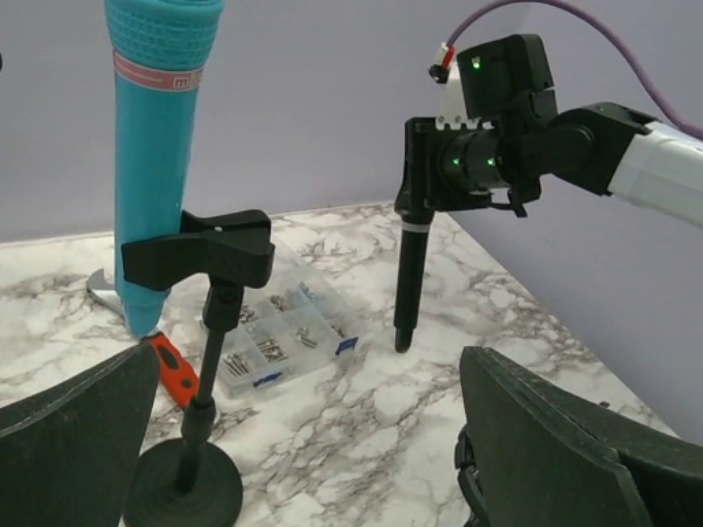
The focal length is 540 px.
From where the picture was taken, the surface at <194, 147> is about 72 centimeters away.
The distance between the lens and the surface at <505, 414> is 11 centimeters.
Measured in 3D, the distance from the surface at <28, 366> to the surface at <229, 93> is 41 centimeters.
